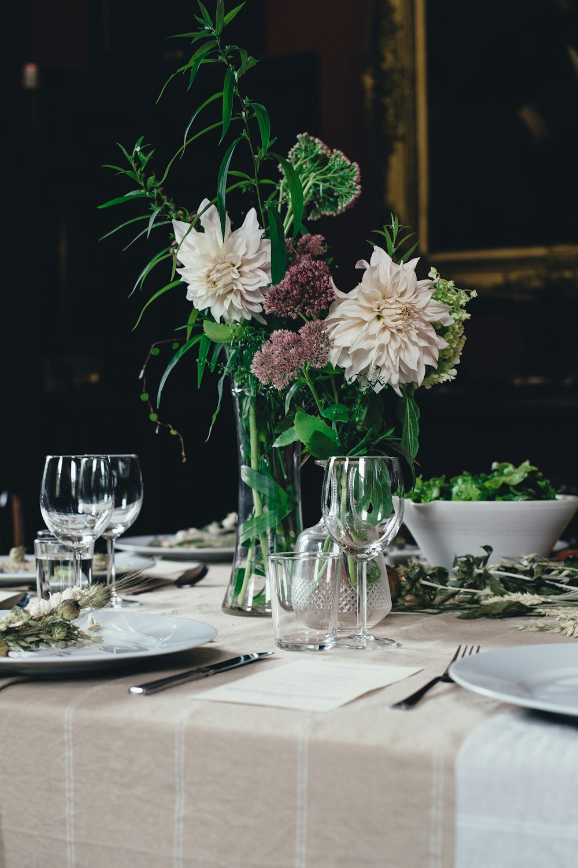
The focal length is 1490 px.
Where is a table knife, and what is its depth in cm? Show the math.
Pixel: (196, 674)
Opposite edges: (130, 693), (273, 653)
Span in pixels = sqrt((273 - 130)^2 + (693 - 653)^2) = 148 px
Real span ≈ 13.1 cm
Depth = focal length * real span / span in pixels = 1490 * 13.1 / 148 = 131.9 cm
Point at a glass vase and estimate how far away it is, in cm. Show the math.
Pixel: (260, 499)
Opposite edges: (255, 614), (266, 390)
Span in pixels = sqrt((266 - 255)^2 + (614 - 390)^2) = 224 px
Real span ≈ 25.1 cm
Depth = focal length * real span / span in pixels = 1490 * 25.1 / 224 = 167.0 cm
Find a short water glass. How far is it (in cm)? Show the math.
Pixel: (304, 599)
Opposite edges: (304, 553), (305, 650)
Span in pixels = sqrt((305 - 304)^2 + (650 - 553)^2) = 97 px
Real span ≈ 9.5 cm
Depth = focal length * real span / span in pixels = 1490 * 9.5 / 97 = 145.9 cm
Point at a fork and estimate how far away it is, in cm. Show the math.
Pixel: (438, 678)
Opposite edges: (392, 707), (478, 645)
Span in pixels = sqrt((478 - 392)^2 + (707 - 645)^2) = 106 px
Real span ≈ 9.0 cm
Depth = focal length * real span / span in pixels = 1490 * 9.0 / 106 = 126.5 cm
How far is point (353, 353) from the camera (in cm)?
154.1
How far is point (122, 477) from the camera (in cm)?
189.0
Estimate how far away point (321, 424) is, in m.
1.569
